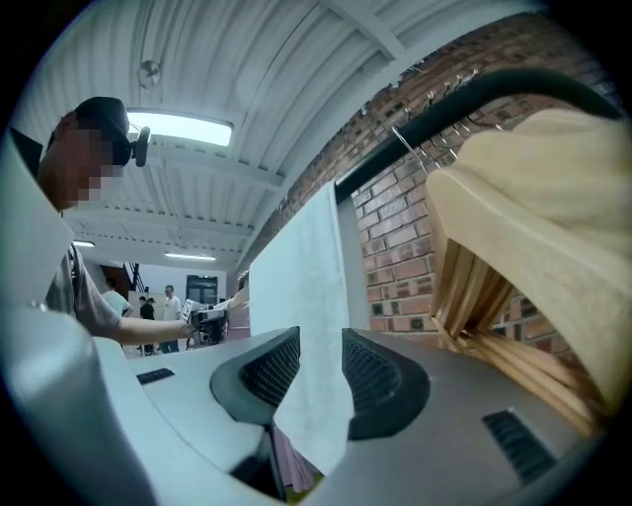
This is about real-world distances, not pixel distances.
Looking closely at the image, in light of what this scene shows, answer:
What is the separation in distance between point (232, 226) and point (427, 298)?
3.124 metres

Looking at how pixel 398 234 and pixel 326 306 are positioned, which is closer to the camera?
pixel 326 306

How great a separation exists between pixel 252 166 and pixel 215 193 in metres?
0.777

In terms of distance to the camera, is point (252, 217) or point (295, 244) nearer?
point (295, 244)

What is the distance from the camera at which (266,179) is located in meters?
1.595

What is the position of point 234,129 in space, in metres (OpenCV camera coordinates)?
(-0.804, -1.196, 1.050)

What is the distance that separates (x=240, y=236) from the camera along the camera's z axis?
2.788m

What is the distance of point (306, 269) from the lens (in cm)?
19.4

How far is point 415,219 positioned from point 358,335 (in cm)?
50.9

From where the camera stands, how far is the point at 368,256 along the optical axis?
605 millimetres

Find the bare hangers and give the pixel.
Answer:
[533,198]

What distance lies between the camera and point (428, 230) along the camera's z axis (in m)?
0.421

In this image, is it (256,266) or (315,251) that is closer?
(315,251)

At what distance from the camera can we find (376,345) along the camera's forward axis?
3.08 inches

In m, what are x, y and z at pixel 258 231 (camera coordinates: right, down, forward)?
(-0.948, -0.371, 2.207)

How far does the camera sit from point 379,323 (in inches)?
20.59

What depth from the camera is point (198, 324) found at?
1.180 feet

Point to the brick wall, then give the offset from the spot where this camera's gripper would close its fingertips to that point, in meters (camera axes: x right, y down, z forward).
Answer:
(396, 247), offset (0.291, -0.082, 0.403)

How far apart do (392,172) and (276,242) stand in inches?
21.98
